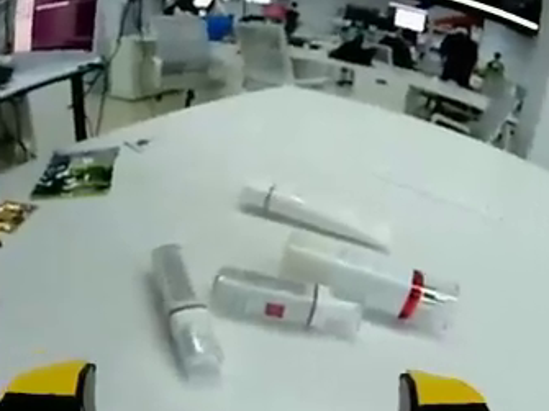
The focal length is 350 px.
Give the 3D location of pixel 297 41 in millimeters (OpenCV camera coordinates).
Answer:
(256, -1601, 3129)

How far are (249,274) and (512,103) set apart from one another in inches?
82.03

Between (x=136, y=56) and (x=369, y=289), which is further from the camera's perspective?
(x=136, y=56)

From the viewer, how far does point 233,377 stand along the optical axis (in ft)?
0.727

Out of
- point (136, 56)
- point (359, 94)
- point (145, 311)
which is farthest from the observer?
point (136, 56)

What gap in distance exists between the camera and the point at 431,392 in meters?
0.085

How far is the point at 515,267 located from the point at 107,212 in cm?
53.3

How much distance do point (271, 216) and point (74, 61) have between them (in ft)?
1.713

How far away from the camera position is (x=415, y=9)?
13.391 feet

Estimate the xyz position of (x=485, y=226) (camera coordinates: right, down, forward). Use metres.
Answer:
(0.334, 0.031, 0.472)

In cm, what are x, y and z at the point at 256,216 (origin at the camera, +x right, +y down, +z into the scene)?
(-2.1, 1.4, 40.9)

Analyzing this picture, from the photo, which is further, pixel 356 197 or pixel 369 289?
pixel 356 197

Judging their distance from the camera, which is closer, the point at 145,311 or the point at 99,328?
the point at 99,328

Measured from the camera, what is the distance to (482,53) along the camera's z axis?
4310mm

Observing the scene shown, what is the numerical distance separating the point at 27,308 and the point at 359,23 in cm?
546.7

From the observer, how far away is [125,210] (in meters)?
0.384

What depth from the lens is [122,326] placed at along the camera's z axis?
24.2 centimetres

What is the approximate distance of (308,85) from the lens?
6.540ft

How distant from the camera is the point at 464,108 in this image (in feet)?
7.286

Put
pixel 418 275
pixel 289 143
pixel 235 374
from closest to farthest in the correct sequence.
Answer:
pixel 235 374 → pixel 418 275 → pixel 289 143

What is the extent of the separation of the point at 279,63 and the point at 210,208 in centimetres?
168.5

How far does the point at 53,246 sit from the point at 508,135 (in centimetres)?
299.1

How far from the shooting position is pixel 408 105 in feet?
7.337
